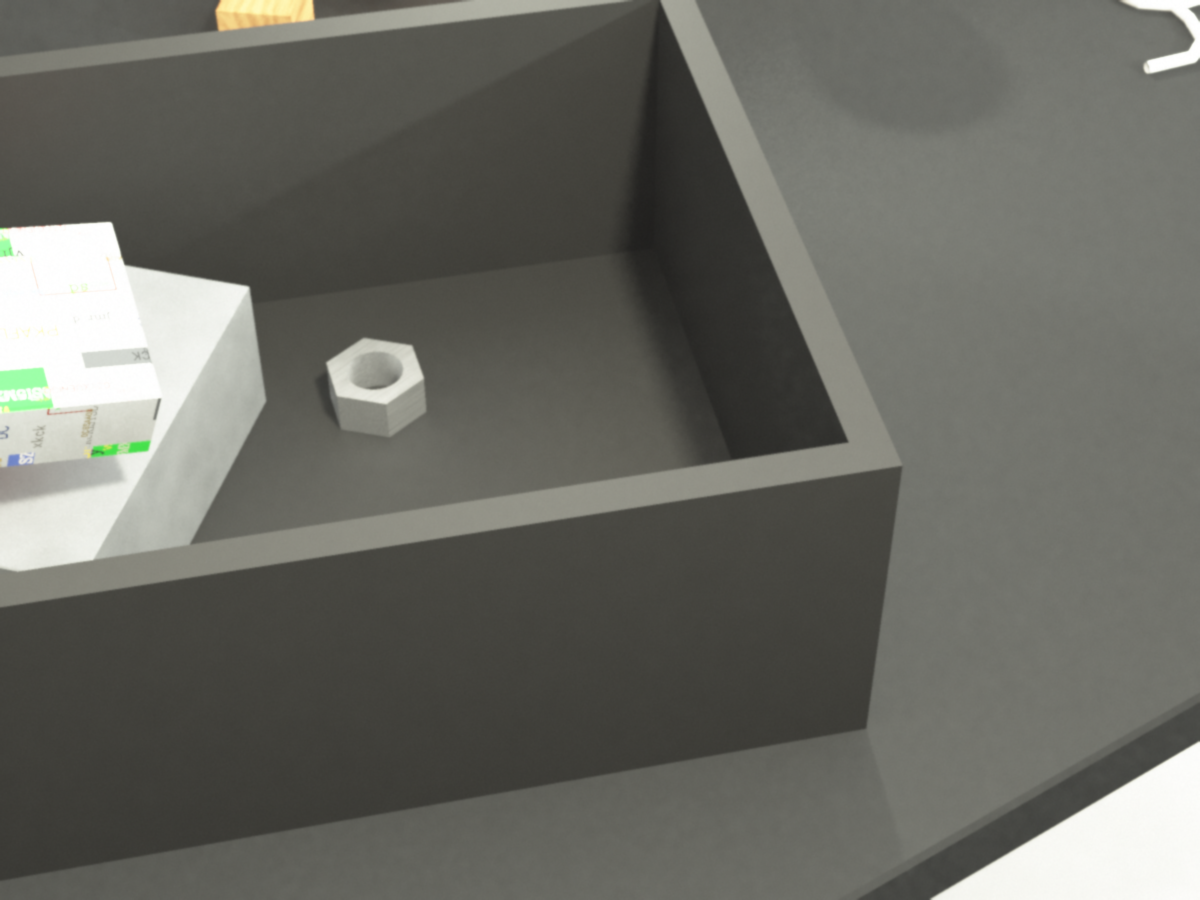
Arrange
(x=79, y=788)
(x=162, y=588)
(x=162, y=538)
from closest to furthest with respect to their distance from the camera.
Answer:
1. (x=162, y=588)
2. (x=79, y=788)
3. (x=162, y=538)

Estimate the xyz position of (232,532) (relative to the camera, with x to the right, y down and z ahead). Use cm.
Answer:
(-12.8, 2.9, 75.7)

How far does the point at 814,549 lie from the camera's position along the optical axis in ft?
2.075

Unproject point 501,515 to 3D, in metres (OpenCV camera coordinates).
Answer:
(-0.027, 0.018, 0.602)

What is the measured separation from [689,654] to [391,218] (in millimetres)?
255

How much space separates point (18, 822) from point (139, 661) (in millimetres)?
77

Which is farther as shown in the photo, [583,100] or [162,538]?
[583,100]

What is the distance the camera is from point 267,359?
2.694 ft

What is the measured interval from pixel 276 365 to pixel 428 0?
0.840ft

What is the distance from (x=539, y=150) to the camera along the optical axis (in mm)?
822

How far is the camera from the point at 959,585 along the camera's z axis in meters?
0.744

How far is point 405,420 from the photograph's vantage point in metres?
0.793

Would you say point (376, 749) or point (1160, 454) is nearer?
point (376, 749)

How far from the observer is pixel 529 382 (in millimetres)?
812

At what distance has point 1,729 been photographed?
611mm

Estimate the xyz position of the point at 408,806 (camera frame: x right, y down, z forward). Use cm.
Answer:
(-6.0, 11.1, 67.6)

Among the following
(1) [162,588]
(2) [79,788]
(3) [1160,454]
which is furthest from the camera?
(3) [1160,454]

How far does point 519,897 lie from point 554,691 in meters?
0.063

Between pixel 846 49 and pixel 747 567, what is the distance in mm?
408

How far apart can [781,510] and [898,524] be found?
0.156 m

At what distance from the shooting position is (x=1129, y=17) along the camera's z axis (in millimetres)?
990

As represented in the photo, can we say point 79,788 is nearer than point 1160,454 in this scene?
Yes

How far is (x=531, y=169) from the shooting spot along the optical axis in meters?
0.828
